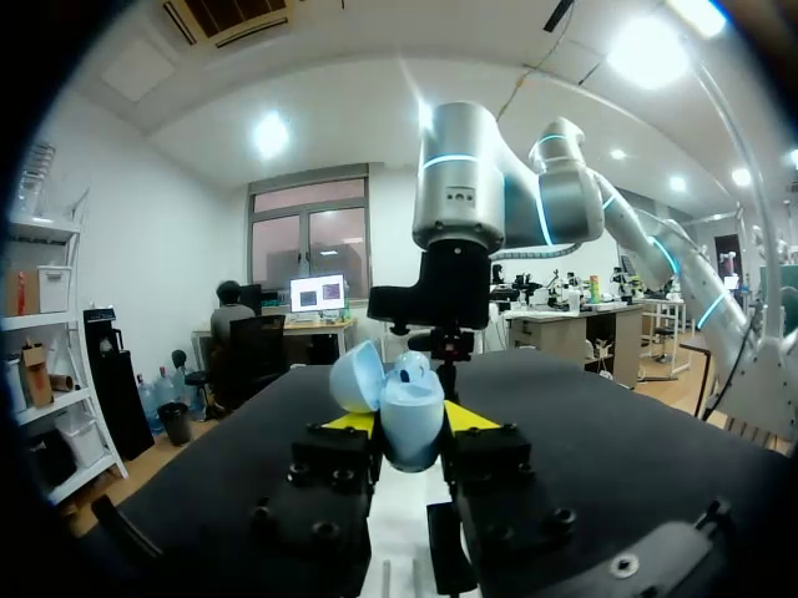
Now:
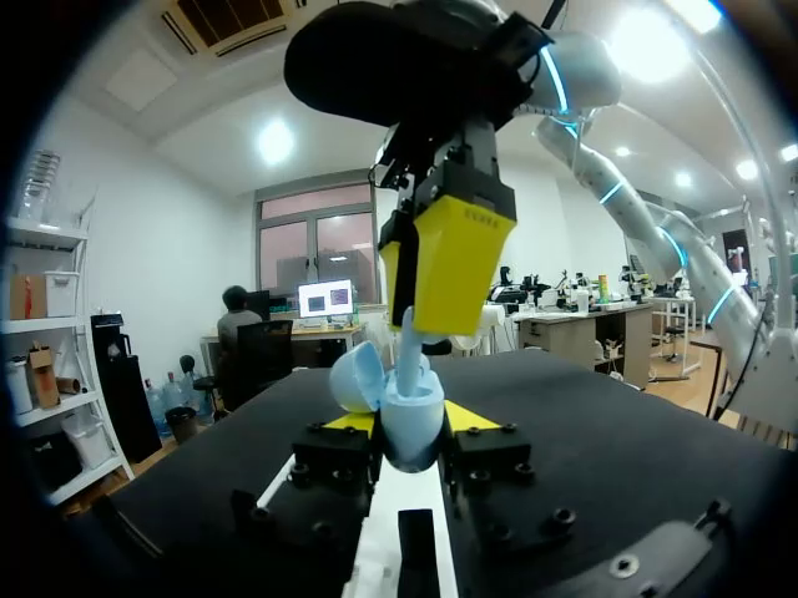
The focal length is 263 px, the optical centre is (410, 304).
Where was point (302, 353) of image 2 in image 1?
[294, 348]
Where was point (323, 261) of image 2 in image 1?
[314, 255]
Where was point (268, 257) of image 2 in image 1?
[259, 250]
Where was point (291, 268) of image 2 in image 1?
[281, 261]
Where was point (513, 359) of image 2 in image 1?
[507, 359]
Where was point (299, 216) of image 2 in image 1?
[292, 210]
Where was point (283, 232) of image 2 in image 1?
[275, 225]
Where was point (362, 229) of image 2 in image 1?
[354, 224]
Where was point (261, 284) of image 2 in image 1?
[252, 278]
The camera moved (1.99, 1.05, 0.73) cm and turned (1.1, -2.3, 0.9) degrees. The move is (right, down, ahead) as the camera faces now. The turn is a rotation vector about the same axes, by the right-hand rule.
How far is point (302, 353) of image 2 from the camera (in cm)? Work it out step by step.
Match in image 1: (294, 348)
Lens distortion: too large to triangulate
Estimated depth ≈ 217.4 cm
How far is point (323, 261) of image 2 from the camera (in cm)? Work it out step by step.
Match in image 1: (314, 255)
Lens distortion: small
Corrected for the turn = (314, 255) rotated by (-1.1, 2.3, -0.9) degrees = (325, 262)
Shift in x = 325 - 323 = 2 px, too small to triangulate
Estimated depth ≈ 290.7 cm
